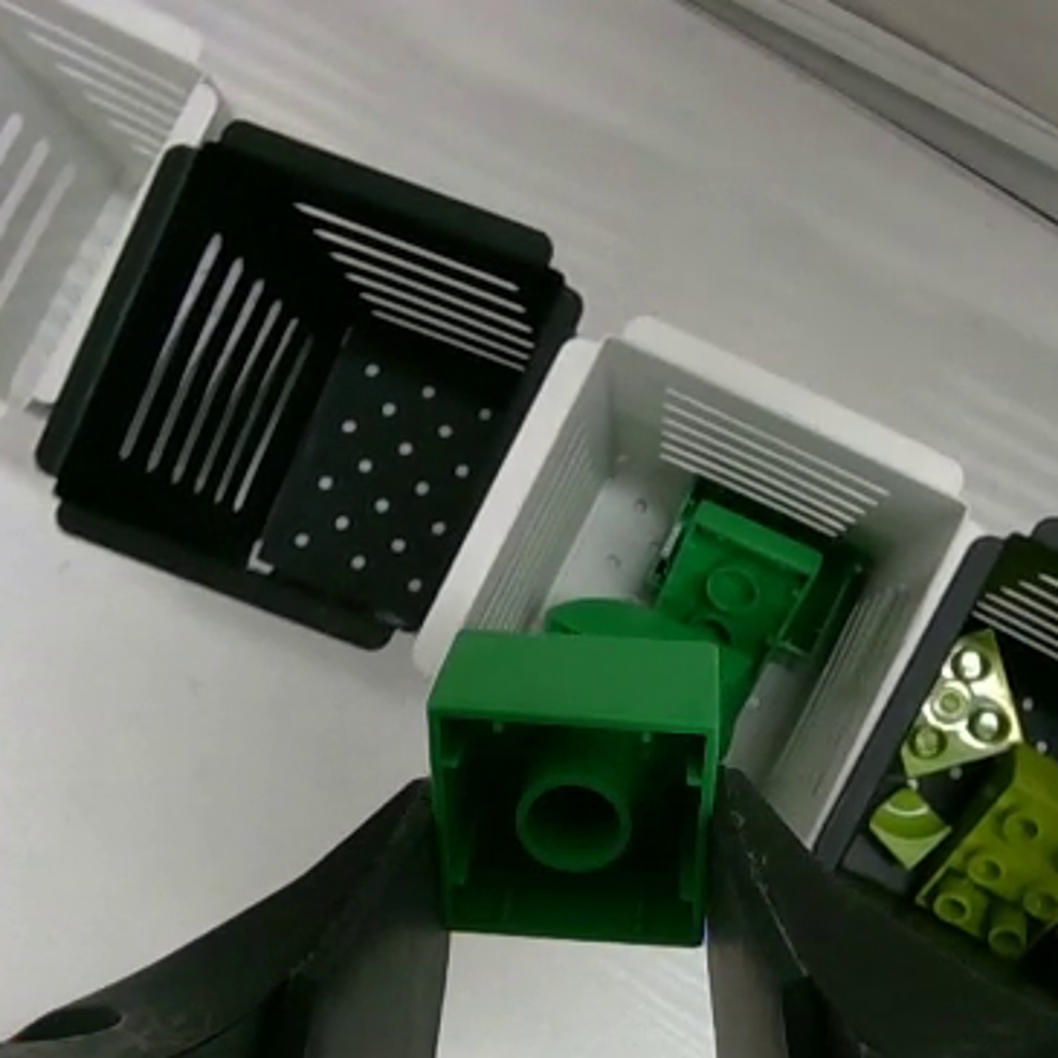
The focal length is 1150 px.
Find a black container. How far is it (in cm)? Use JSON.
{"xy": [314, 357], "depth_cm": 30.7}
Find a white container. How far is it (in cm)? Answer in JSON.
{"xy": [644, 410], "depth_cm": 25.3}
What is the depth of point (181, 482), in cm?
26.3
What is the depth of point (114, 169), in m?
0.321
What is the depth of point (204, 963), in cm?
8.6
